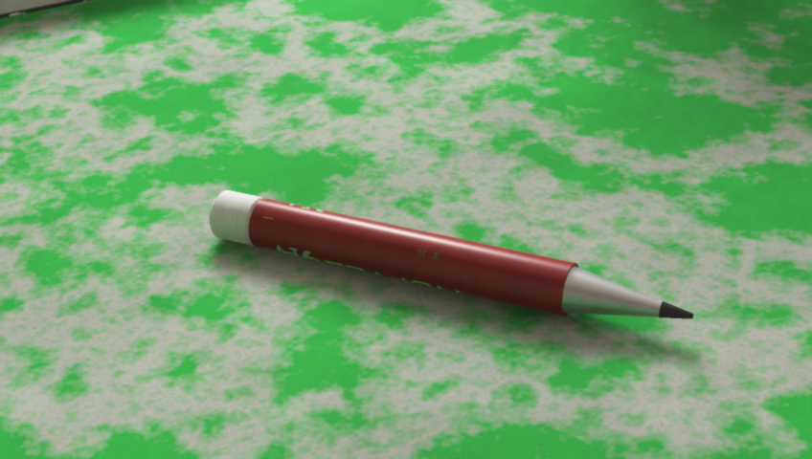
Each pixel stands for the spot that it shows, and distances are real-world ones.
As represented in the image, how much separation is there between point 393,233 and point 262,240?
0.038 m

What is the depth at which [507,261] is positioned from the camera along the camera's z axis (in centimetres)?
31.6

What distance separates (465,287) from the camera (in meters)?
0.321

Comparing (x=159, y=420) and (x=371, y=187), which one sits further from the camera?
(x=371, y=187)

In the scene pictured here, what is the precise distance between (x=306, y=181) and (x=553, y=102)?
91 millimetres

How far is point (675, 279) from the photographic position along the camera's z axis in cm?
32.9

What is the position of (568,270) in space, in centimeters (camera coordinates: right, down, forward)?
(4.0, 1.0, 31.1)

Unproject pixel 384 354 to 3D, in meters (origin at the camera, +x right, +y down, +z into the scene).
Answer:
(-0.005, 0.030, 0.308)

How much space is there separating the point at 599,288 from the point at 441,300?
0.138 ft

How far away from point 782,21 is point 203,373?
0.895 ft

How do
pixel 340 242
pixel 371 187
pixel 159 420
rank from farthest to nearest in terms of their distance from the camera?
pixel 371 187, pixel 340 242, pixel 159 420

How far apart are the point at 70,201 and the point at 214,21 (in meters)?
0.141

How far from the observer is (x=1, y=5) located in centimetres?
51.3

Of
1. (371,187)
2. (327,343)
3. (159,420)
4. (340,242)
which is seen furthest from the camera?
(371,187)

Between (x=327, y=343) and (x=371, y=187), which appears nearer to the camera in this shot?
(x=327, y=343)

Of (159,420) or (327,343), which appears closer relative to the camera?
(159,420)

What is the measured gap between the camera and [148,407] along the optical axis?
295 mm

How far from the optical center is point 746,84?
425 mm

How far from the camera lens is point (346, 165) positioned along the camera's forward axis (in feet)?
1.283

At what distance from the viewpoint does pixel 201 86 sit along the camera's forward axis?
44.7 centimetres

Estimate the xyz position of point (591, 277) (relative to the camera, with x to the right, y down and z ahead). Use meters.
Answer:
(0.045, 0.012, 0.311)

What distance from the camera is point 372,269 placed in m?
0.333
